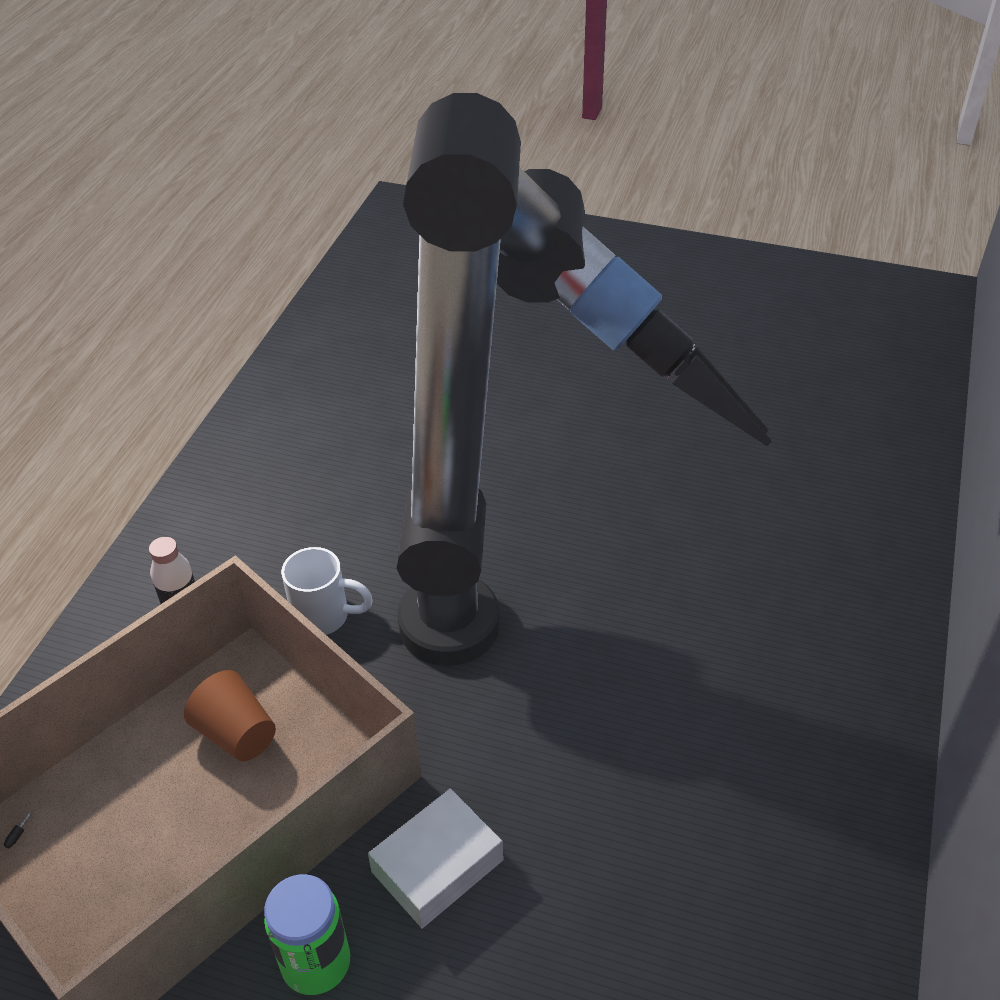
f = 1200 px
Am I right that the plug at x=16, y=833 is closer to the camera than the jar at x=307, y=934, or not? True or false?
False.
Am I right that the point at x=322, y=529 is closer to the camera than the box at x=436, y=857, or not? True or false?
False.
Am I right that the cup at x=230, y=715 is closer to the camera than the point at x=311, y=498, or not? True or false?
True.
Am I right that the point at x=638, y=975 is closer to the camera than the point at x=135, y=726, or not? True or false?
True.
Give the depth of the point at x=568, y=251 relative to the camera.
Around 113 cm.
What's the depth to the point at x=266, y=794?
Around 127 cm.
Need depth of the point at x=970, y=706 from the camera.
Around 117 cm.
